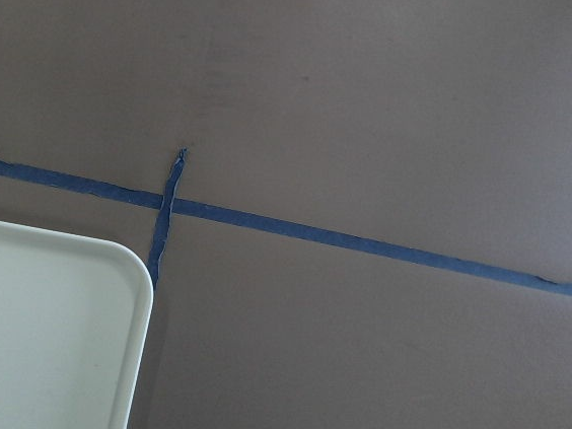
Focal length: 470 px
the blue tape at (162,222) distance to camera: 0.311 meters
